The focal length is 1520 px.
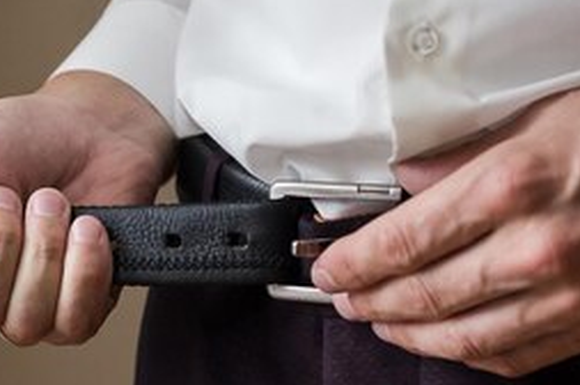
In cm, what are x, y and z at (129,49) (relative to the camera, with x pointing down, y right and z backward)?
(-8, -9, -84)

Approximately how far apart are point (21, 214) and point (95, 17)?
631 mm

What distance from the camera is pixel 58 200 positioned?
0.67 meters

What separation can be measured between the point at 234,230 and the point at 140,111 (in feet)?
0.63

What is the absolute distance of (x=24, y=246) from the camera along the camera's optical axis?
2.19 feet

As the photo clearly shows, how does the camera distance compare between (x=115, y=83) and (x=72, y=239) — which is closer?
(x=72, y=239)

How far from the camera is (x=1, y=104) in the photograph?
0.75m

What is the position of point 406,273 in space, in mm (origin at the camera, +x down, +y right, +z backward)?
(32, 46, -605)

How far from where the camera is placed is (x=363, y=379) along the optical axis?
669 mm

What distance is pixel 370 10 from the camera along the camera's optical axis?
26.5 inches

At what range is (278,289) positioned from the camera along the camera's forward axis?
0.66 metres

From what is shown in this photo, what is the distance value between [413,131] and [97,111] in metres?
0.23

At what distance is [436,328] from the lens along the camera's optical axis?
0.62 m

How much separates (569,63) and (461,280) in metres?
0.11

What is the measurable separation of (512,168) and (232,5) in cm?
23

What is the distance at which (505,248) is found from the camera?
23.0 inches

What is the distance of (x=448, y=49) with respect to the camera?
0.63 meters

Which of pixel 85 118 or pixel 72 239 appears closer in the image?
pixel 72 239

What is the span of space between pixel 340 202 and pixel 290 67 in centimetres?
9

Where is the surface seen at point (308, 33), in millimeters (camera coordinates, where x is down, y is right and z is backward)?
(-72, 8, -696)
